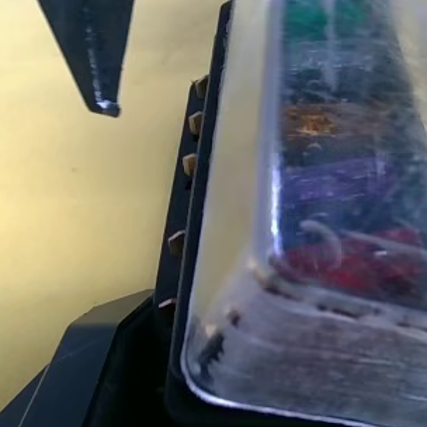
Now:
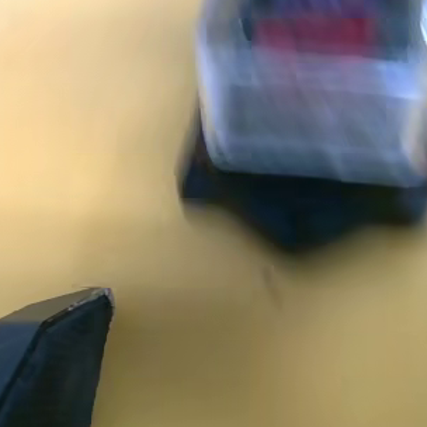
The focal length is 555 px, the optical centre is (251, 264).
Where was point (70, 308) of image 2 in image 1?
on the gripper
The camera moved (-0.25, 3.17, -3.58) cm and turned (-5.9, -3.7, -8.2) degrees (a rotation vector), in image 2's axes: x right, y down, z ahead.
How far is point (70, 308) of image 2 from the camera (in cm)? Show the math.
In image 1: it moves with the camera, so can't triangulate
Depth ~ 8.1 cm
